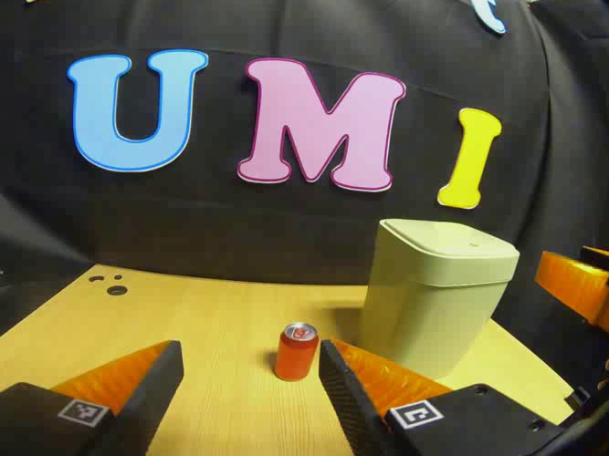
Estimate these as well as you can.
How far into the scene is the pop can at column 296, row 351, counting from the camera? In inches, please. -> Its depth is about 16 inches.
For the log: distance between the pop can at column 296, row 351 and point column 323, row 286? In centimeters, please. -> Straight line: 42 centimeters.
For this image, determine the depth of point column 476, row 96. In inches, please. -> It's about 23 inches away.
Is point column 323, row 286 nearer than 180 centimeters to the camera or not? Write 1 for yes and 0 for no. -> 1
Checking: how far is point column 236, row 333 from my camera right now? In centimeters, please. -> About 55 centimeters.
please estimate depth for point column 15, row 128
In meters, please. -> 0.43 meters or so.
